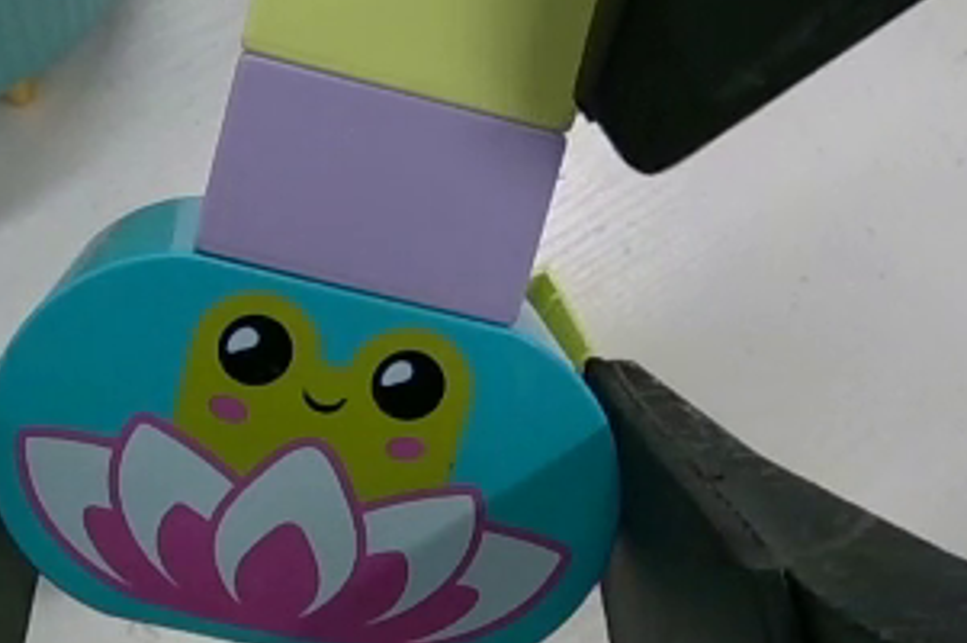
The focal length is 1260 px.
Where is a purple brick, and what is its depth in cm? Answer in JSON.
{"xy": [358, 184], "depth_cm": 11.6}
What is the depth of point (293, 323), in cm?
11.7
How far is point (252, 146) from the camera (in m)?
0.115
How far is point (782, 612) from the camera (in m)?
0.078
